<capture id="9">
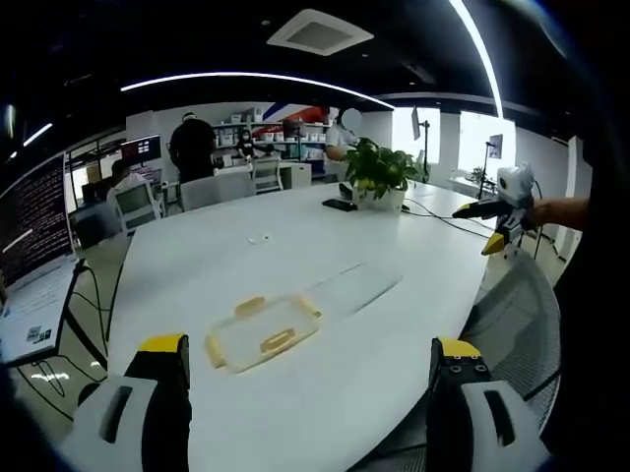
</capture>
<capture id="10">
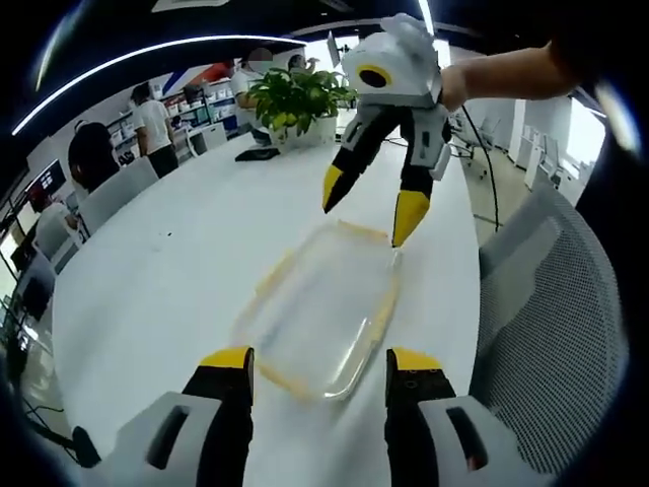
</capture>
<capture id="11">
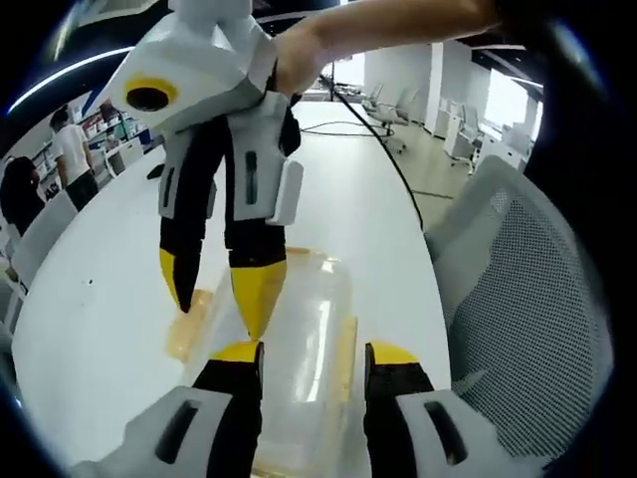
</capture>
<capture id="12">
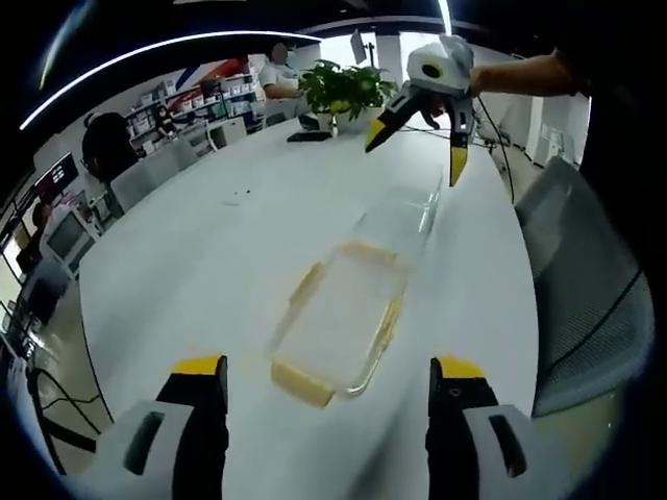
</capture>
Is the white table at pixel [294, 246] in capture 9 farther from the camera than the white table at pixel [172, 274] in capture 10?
yep
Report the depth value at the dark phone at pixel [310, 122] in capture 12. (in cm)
83.3
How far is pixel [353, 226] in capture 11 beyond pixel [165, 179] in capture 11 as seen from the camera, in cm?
20.8
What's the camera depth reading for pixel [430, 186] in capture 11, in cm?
205.0
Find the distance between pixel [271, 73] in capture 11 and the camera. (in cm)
8.1
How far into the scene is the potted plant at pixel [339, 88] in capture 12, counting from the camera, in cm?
63.1
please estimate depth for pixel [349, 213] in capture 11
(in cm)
33.9
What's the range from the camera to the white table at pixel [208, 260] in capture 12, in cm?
31.9
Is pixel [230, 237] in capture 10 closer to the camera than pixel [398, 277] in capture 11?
nope
